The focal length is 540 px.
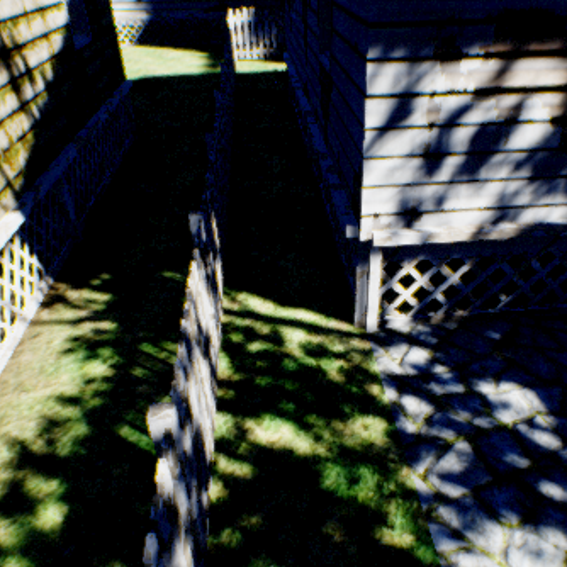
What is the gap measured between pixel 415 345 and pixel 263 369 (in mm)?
1478

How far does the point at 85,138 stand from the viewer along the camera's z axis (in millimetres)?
8001

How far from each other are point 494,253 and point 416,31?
210 centimetres

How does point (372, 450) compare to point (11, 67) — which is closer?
point (372, 450)

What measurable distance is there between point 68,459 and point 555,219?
4609 millimetres

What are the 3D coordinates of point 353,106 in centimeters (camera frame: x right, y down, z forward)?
(62, -147, 491)

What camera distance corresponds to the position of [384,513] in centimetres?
349

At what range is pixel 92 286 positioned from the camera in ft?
21.3

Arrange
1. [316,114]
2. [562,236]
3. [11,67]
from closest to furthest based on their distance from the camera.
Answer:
[562,236]
[11,67]
[316,114]

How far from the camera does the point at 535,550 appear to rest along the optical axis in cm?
316

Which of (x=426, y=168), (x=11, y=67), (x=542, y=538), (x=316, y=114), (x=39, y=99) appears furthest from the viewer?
(x=316, y=114)

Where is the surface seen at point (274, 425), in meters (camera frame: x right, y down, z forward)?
(-0.07, 1.18, 4.31)

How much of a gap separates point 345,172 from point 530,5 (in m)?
2.06

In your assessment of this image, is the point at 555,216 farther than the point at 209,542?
Yes

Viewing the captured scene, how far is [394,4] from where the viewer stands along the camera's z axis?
408 cm

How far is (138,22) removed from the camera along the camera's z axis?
76.6 feet

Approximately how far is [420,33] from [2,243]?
3.91 m

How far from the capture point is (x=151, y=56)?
21.3 metres

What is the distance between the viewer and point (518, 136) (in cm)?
455

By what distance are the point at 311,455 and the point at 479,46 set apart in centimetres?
328

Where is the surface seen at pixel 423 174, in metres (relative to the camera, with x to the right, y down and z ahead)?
(1.18, -0.87, 4.66)

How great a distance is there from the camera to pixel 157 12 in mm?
23136
